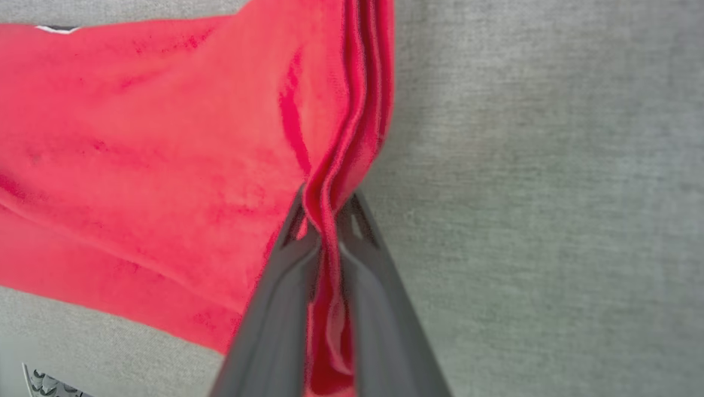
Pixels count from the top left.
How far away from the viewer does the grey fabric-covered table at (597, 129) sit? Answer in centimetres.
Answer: It's roughly 10.7 centimetres from the lens.
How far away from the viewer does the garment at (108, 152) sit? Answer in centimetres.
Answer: It's roughly 15.8 centimetres from the lens.
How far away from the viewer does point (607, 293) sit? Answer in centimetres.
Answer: It's roughly 11.4 centimetres from the lens.
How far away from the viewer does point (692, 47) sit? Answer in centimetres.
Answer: It's roughly 9.7 centimetres from the lens.
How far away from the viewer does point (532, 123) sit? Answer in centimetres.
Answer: It's roughly 11.0 centimetres from the lens.
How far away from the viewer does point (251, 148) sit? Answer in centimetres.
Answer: It's roughly 13.1 centimetres from the lens.
